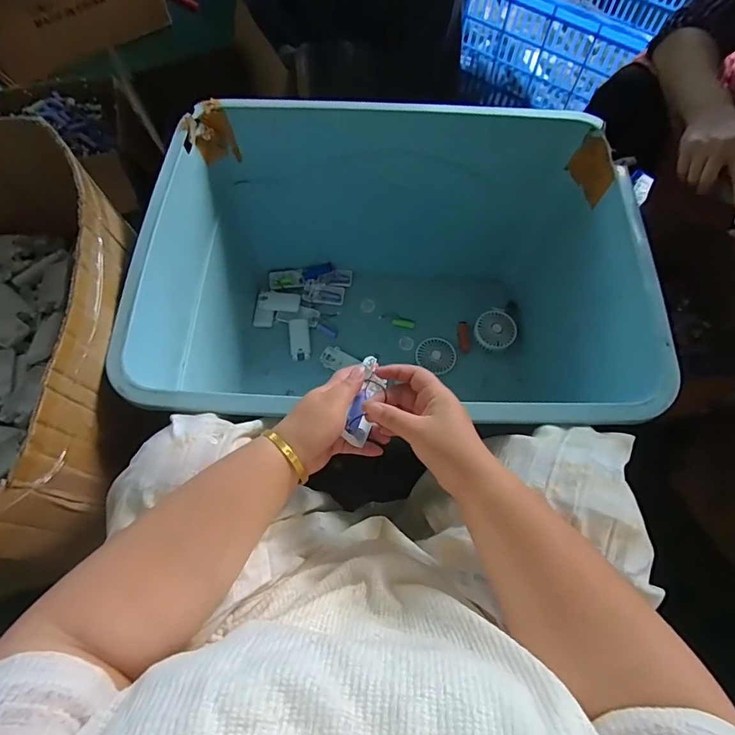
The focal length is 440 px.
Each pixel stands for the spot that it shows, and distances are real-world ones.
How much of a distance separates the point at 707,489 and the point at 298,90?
1.245 m

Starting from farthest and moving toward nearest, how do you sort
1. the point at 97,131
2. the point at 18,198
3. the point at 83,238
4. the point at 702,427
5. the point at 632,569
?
the point at 97,131, the point at 702,427, the point at 18,198, the point at 83,238, the point at 632,569

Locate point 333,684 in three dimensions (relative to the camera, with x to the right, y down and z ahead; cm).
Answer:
(-2.0, 18.0, 25.1)

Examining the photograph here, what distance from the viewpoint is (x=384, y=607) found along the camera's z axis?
1.291 feet

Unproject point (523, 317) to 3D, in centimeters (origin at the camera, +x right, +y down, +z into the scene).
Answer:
(32.7, -10.4, 92.5)

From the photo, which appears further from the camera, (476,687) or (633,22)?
(633,22)

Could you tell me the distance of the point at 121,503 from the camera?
425 mm

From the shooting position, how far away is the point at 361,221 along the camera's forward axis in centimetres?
96.8

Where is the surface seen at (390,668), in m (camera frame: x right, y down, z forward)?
(0.014, 0.179, 0.262)

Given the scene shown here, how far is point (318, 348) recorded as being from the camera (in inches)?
37.93

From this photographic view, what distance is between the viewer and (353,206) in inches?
37.15

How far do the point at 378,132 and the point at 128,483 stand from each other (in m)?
0.705

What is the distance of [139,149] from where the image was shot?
3.447 ft

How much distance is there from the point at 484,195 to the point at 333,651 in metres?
0.818

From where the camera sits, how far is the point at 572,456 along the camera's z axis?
44.4cm

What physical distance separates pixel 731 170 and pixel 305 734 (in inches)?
28.43

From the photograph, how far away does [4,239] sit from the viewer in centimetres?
73.0

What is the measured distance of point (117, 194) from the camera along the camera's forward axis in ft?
3.310

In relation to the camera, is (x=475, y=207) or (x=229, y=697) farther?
(x=475, y=207)

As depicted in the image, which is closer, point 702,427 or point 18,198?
point 18,198

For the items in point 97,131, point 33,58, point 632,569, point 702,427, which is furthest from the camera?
point 33,58

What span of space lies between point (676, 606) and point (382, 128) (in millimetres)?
1049

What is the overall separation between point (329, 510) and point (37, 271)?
61.7 centimetres
